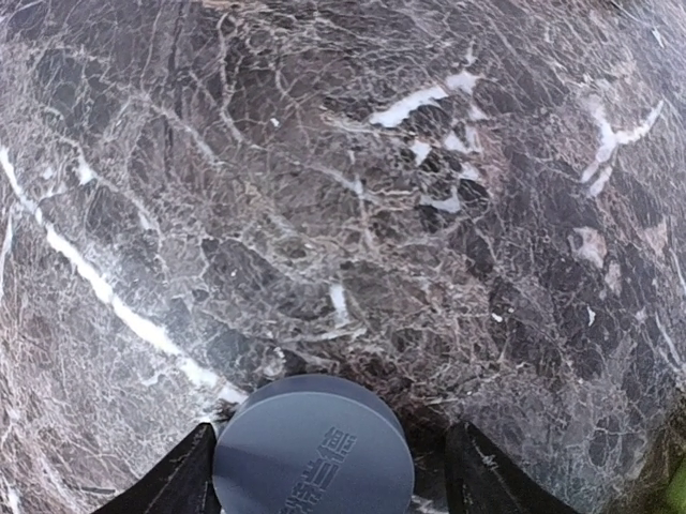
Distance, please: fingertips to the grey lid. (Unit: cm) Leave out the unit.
1.7
